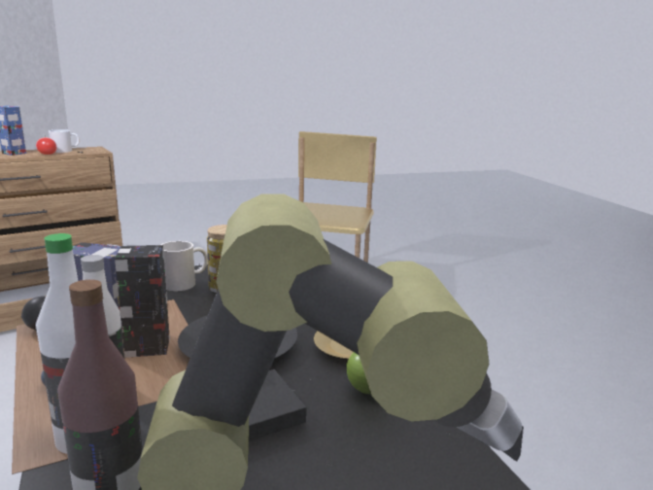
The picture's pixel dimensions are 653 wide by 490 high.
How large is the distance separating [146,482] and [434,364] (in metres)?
0.30

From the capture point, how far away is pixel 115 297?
41.65 inches

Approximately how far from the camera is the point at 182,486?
527 millimetres

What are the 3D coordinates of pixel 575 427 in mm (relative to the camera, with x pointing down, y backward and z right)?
(668, -1929, 913)

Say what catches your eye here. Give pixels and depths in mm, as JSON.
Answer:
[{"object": "mug", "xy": [181, 264], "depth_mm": 1281}, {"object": "bottle", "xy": [98, 401], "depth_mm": 579}, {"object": "box", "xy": [143, 299], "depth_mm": 982}]

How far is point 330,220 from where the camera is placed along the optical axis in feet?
8.98

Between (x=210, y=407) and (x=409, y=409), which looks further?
(x=210, y=407)

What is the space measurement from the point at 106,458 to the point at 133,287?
0.41 meters

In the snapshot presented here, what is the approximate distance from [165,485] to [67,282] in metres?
0.32

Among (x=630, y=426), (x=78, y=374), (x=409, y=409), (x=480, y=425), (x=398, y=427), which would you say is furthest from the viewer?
(x=630, y=426)

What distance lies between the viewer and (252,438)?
0.80 m

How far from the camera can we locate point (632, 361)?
7.791 feet

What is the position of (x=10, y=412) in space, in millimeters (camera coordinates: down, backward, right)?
(587, -1990, -1101)

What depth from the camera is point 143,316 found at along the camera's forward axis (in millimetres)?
992

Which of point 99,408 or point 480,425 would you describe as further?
point 99,408

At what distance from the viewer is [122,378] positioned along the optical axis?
59.9cm

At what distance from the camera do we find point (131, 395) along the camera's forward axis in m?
0.61

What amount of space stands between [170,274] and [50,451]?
551 mm
